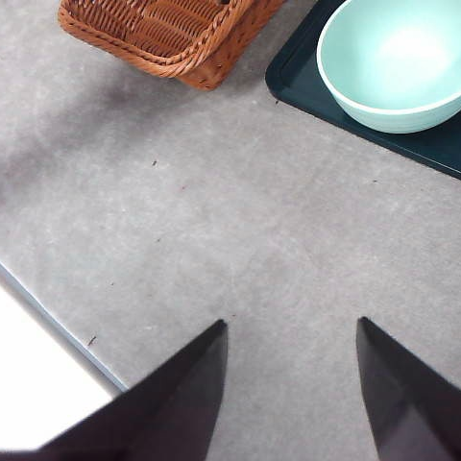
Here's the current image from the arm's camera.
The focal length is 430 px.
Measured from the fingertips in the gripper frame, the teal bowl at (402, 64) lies 9 cm right, 7 cm up and 27 cm forward.
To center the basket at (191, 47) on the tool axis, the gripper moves 8 cm left and 8 cm up.
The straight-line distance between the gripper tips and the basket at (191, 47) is 28 cm.
